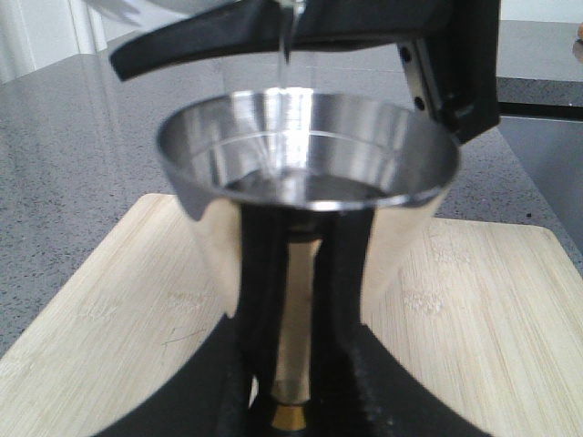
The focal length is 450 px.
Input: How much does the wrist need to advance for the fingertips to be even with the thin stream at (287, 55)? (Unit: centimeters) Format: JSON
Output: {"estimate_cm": 1.1}
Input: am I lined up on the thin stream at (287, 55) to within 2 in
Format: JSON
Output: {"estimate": false}
